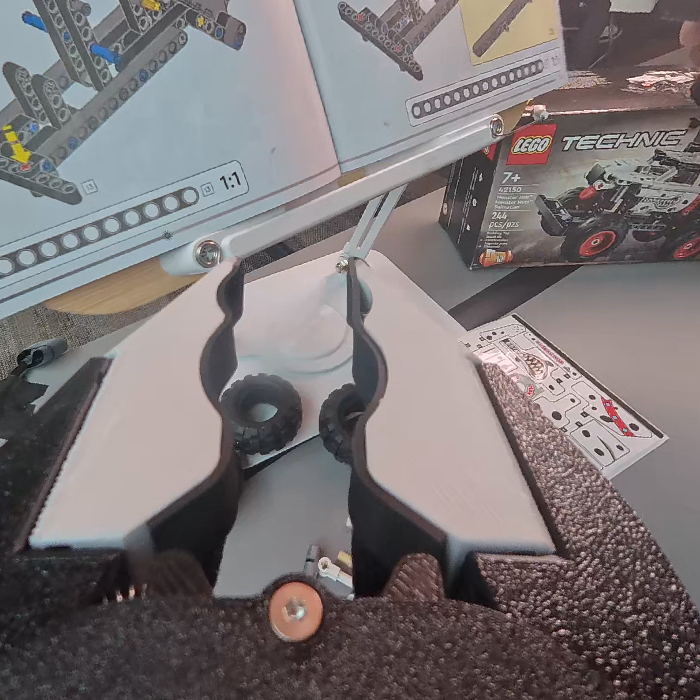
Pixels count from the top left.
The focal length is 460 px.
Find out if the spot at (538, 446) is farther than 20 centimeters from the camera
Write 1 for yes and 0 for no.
0
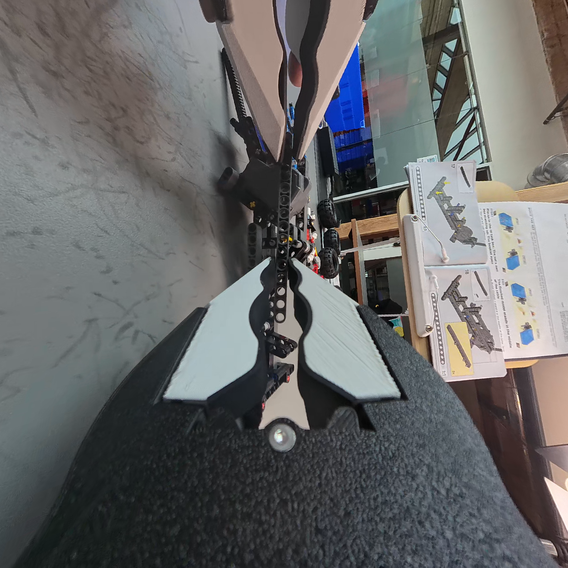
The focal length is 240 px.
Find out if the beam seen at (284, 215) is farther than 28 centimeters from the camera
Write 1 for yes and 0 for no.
0
